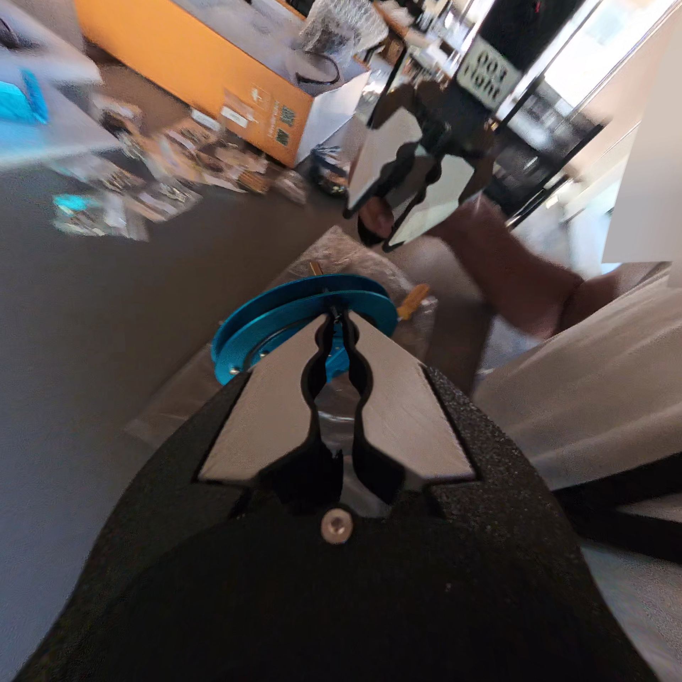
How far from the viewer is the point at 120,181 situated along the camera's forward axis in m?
0.262

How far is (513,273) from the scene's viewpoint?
14.28 inches

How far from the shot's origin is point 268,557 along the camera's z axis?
4.7 cm

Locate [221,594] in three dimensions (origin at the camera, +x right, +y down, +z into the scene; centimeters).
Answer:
(-1.8, 3.8, 4.3)

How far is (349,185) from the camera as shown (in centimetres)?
17.1

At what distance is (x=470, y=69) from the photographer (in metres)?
0.209

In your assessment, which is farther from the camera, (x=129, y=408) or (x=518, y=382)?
(x=518, y=382)

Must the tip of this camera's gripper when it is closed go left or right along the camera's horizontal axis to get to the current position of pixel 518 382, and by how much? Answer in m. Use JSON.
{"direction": "right", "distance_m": 0.146}

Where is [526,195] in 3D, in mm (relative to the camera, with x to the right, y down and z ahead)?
(1212, -948, 1869)

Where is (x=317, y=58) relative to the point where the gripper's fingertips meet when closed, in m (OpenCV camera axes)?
(-0.036, -0.426, 0.294)

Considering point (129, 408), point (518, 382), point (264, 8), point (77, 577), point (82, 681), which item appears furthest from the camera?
point (264, 8)

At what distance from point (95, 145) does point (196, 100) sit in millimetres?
159

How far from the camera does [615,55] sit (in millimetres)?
3694

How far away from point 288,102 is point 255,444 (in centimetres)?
40.7

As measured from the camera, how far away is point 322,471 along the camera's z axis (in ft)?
0.687

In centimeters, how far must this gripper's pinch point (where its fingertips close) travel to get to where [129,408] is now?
14.9

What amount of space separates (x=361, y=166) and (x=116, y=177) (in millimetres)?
239

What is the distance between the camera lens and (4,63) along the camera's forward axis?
24.5cm

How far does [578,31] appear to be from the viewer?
12.397ft

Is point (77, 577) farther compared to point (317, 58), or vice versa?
point (317, 58)

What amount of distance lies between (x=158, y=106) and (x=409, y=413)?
1.520ft

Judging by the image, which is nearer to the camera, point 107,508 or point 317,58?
point 107,508

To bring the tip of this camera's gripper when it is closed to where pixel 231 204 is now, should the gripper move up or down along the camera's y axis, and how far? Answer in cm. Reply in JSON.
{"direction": "up", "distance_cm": 13.4}

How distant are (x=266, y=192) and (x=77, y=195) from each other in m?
0.179

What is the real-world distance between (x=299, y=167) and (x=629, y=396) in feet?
1.434

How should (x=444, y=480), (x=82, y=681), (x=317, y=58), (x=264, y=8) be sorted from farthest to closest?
1. (x=264, y=8)
2. (x=317, y=58)
3. (x=444, y=480)
4. (x=82, y=681)

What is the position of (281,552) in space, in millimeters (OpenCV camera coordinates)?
(-10, 36, 48)
